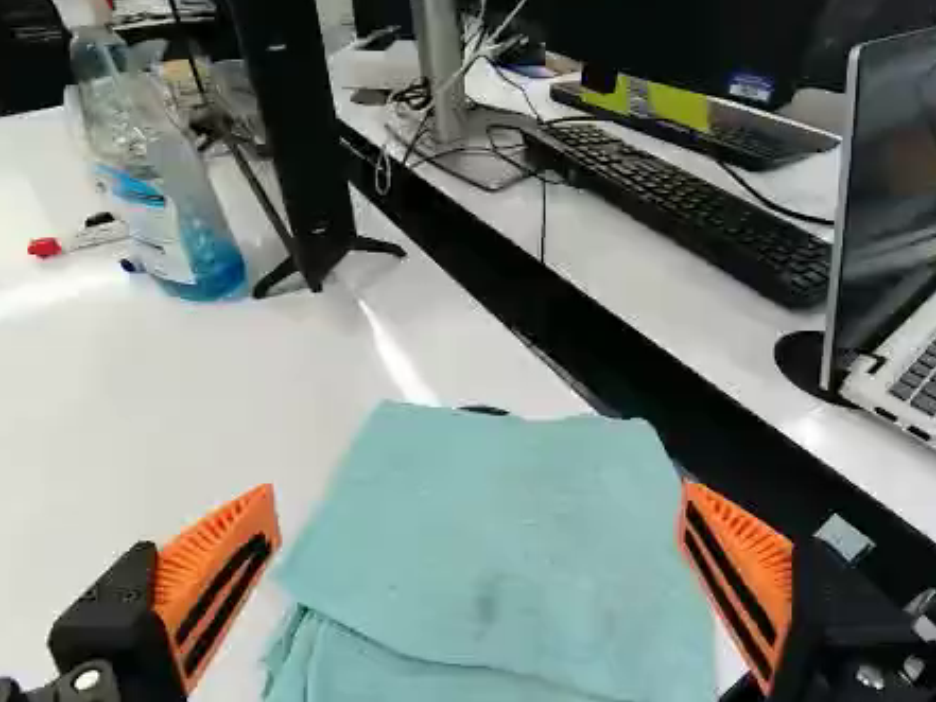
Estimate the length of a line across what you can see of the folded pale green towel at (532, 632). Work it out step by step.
Actual size ≈ 21.2 cm
Edge pixels: (286, 615), (715, 645)
Size in the image = √((715 - 286)² + (645 - 615)²) = 430 px
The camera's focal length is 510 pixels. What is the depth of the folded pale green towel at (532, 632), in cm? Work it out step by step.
Distance = focal length × actual size / size in the image = 510 × 21.2 / 430 = 25.1 cm
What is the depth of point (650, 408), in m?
0.445
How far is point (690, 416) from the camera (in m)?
0.414
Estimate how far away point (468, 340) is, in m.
0.435
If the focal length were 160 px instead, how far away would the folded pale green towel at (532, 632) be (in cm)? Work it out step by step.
Distance = focal length × actual size / size in the image = 160 × 21.2 / 430 = 7.9 cm
